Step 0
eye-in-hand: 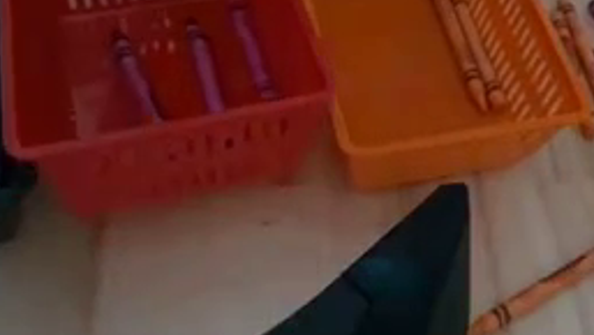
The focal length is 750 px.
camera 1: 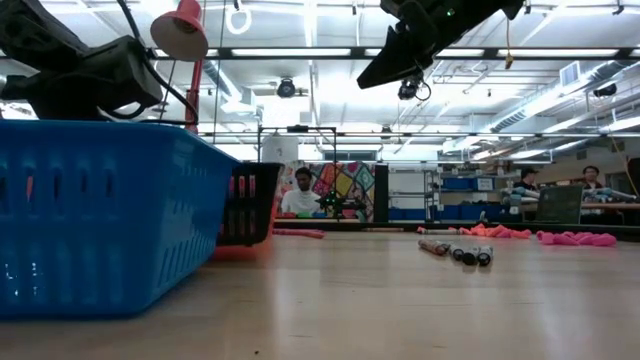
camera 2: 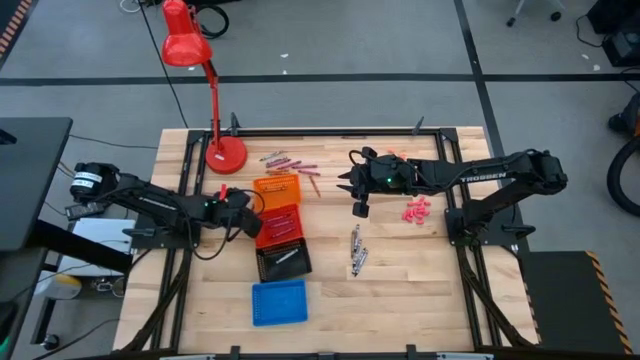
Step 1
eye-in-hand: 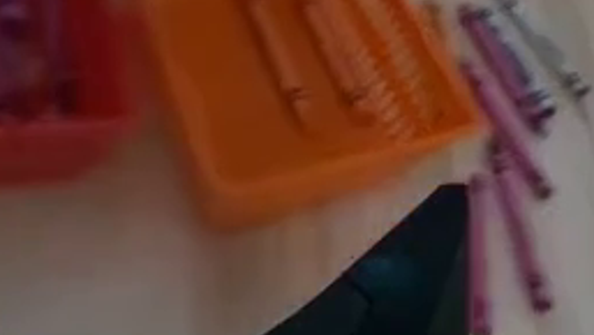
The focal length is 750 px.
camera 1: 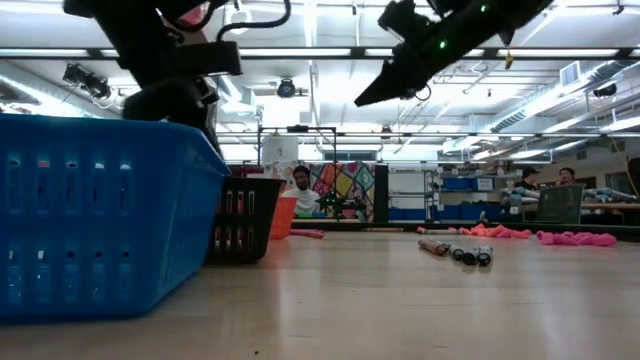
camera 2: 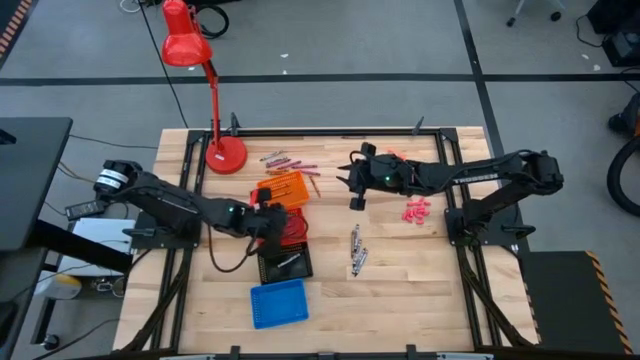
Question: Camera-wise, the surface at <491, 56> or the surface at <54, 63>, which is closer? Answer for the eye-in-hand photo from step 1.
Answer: The surface at <54, 63>

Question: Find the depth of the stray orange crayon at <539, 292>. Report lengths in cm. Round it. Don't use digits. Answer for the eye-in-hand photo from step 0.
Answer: Thirty-two centimetres

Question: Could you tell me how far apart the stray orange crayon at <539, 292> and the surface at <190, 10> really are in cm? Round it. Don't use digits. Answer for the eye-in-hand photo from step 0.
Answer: Twenty-two centimetres

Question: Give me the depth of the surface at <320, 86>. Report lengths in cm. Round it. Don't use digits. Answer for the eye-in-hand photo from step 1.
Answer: Thirty-six centimetres

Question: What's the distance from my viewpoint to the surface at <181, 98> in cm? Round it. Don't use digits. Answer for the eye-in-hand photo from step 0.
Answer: Thirty-seven centimetres

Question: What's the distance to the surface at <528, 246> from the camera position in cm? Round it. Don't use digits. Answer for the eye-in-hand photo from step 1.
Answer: Thirty-four centimetres

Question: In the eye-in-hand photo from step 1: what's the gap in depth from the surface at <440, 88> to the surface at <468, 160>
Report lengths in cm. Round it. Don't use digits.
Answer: Five centimetres

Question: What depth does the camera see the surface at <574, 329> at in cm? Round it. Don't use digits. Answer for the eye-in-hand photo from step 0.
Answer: Thirty-two centimetres

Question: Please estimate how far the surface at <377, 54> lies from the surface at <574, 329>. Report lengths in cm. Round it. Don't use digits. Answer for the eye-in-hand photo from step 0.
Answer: Seventeen centimetres

